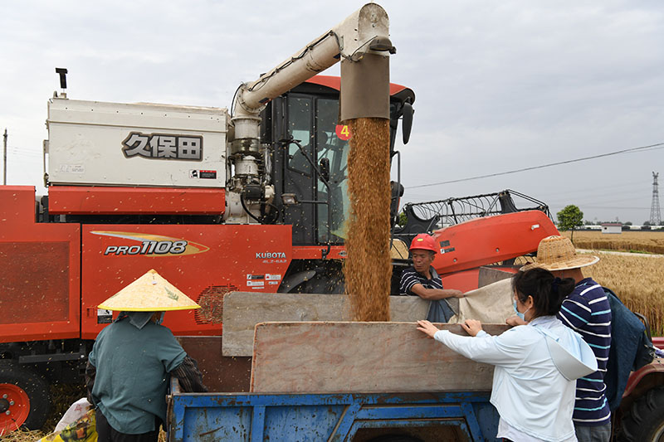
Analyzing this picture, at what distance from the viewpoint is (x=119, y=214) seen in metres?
4.36

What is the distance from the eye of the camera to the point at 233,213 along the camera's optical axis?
496cm

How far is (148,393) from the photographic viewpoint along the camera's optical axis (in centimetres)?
260

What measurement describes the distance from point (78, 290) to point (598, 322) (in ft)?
12.4

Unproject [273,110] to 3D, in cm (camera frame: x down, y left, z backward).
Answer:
(-118, 63, -530)

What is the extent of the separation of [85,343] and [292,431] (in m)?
2.56

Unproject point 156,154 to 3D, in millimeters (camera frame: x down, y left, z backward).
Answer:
(-607, 1605, -4531)

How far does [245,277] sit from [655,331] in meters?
7.88

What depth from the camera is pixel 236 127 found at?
505 centimetres

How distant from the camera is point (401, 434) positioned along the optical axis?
8.84 ft

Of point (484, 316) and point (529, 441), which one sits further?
point (484, 316)

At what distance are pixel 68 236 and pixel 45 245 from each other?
18 centimetres

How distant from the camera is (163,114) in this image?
457 centimetres

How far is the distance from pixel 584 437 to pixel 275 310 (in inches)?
92.6

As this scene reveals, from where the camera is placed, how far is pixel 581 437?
253cm

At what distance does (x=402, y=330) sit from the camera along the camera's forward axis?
8.84ft

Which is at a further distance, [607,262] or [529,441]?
[607,262]

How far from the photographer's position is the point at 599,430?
8.25 ft

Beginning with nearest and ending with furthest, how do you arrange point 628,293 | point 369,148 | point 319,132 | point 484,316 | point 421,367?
point 421,367
point 369,148
point 484,316
point 319,132
point 628,293

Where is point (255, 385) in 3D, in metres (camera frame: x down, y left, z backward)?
(0.84, 0.39, -2.54)

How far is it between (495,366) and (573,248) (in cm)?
89

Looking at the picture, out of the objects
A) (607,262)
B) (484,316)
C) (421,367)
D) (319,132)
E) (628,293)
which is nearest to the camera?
(421,367)

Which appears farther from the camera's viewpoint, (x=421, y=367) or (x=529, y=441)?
(x=421, y=367)
